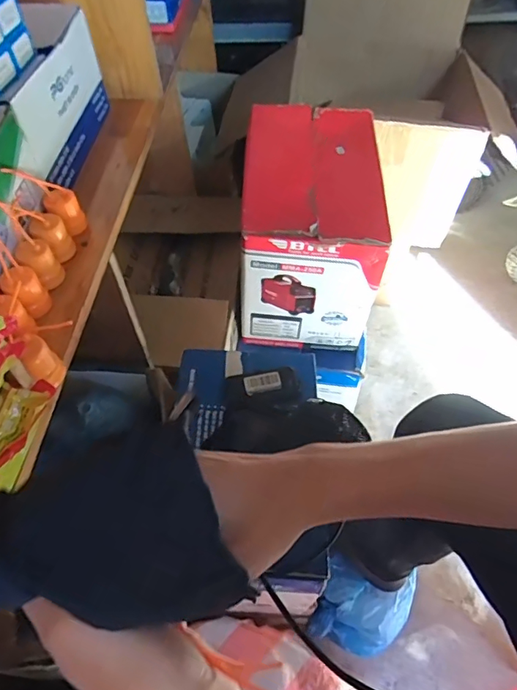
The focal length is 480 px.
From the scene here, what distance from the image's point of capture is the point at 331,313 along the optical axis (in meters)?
0.85

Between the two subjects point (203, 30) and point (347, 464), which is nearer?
point (347, 464)

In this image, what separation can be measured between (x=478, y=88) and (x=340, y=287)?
0.84 m

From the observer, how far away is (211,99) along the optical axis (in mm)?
1407

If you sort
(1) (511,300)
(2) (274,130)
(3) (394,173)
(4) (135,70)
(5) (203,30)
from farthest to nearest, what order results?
(1) (511,300), (5) (203,30), (3) (394,173), (2) (274,130), (4) (135,70)

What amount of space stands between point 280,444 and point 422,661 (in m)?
0.57

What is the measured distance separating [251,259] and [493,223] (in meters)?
1.14

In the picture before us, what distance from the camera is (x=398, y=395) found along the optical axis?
1224mm

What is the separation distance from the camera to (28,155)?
0.57 meters

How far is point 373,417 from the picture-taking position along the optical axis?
118.2cm

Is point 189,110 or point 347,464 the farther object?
point 189,110

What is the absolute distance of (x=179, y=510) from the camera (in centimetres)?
21.4

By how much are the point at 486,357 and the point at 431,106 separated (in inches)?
26.47

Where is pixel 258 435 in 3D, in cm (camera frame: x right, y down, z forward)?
(0.1, 12.4, 65.7)

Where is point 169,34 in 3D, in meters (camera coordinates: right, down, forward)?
(-0.183, -0.638, 0.985)

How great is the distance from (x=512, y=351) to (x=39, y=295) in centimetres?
120.7

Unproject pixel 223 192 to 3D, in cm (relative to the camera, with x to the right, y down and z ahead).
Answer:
(-8.2, -35.9, 112.5)

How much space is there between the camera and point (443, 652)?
2.889 ft

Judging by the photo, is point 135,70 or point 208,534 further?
point 135,70

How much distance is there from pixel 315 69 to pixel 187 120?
42.2 cm

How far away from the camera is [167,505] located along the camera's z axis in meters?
0.21

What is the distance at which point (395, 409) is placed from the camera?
3.938 feet

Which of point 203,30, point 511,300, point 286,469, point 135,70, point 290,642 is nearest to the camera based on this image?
point 286,469
